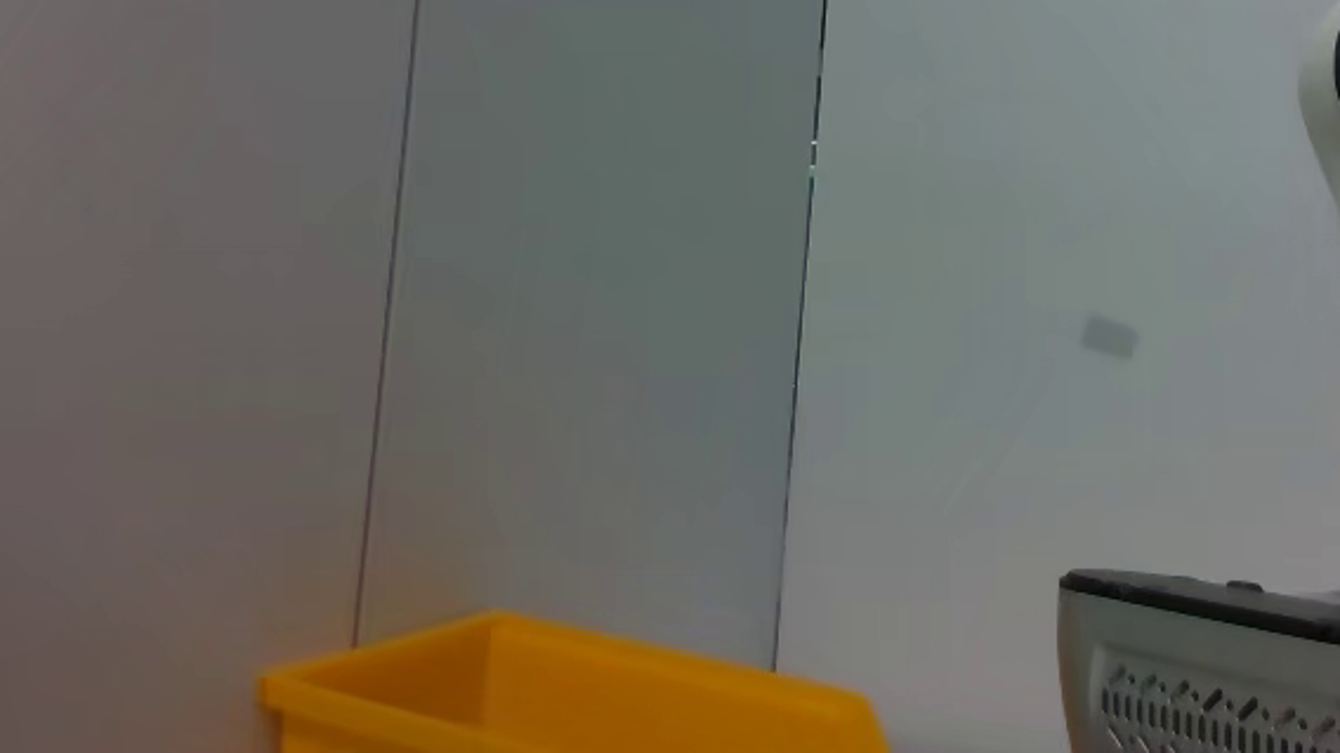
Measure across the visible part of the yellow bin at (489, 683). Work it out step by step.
Physical size ≈ 20.6 cm
Edges: (263, 683), (812, 683)
Size in the image = 812 - 263 = 549 px
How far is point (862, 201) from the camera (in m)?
0.932
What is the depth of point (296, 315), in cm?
53.7
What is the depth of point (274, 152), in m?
0.524
